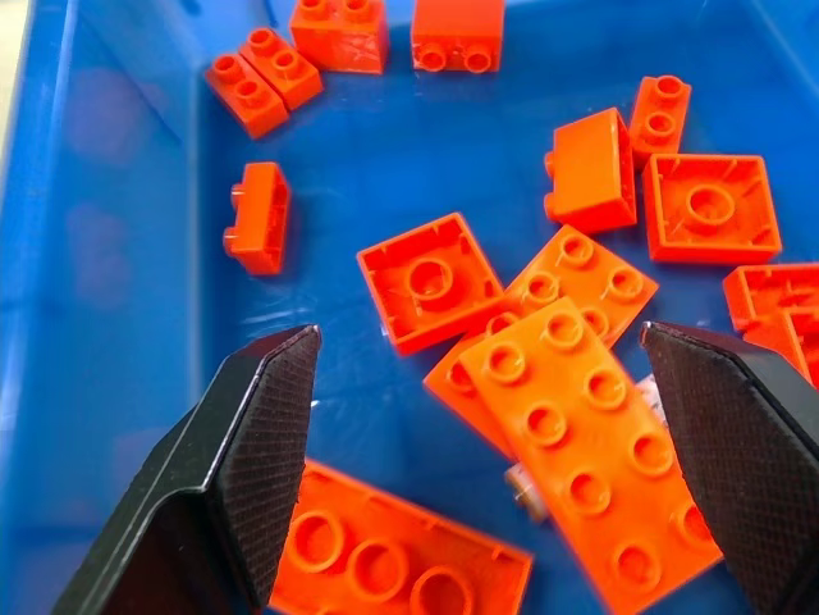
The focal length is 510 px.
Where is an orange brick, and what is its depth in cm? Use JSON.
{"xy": [709, 204], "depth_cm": 15.3}
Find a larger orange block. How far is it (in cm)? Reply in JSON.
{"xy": [595, 451], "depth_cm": 11.1}
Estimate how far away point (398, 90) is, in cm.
19.3
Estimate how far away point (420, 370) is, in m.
0.15
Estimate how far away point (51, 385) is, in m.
0.10
